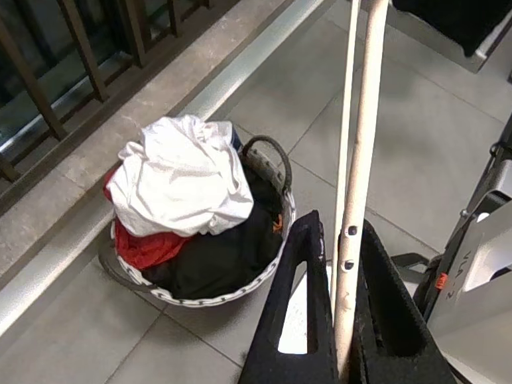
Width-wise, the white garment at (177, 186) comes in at 247 millimeters.
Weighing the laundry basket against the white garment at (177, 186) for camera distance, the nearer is the white garment.
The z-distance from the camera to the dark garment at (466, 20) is 883 millimeters.
